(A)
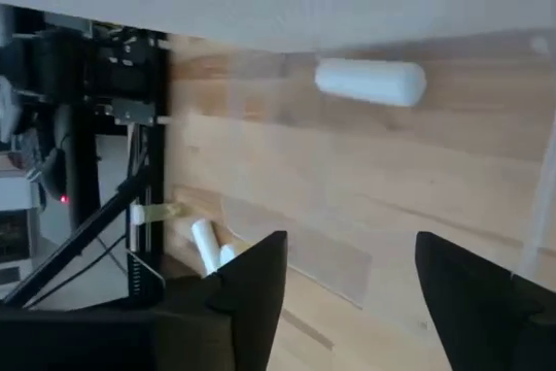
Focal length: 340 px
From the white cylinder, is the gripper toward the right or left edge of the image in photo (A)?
left
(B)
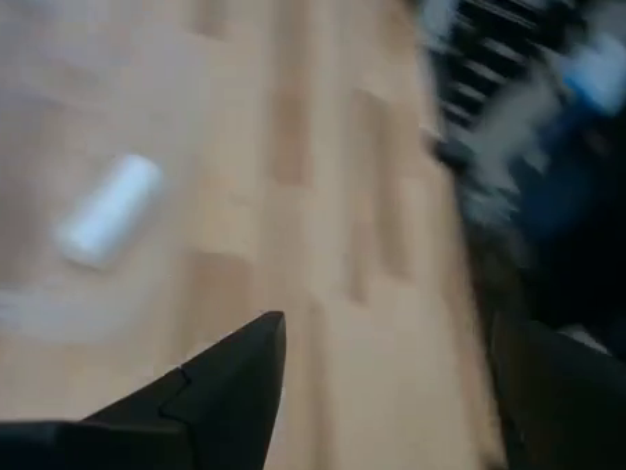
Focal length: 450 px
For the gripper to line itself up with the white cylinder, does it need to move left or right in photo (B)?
left
